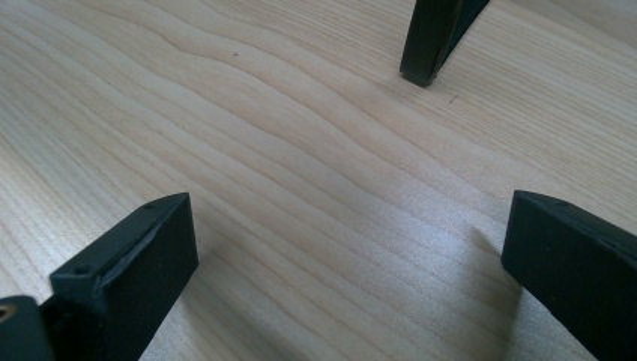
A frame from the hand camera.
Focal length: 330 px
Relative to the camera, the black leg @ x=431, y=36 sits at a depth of 5.4 inches.
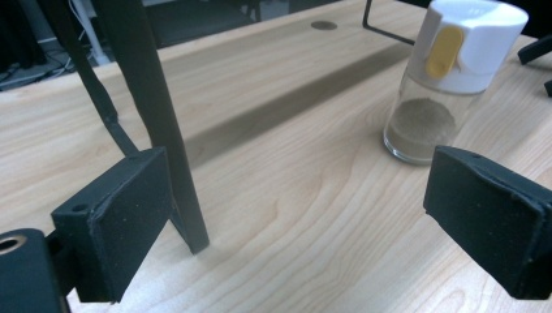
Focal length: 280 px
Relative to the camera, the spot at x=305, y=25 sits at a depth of 20.8 inches.
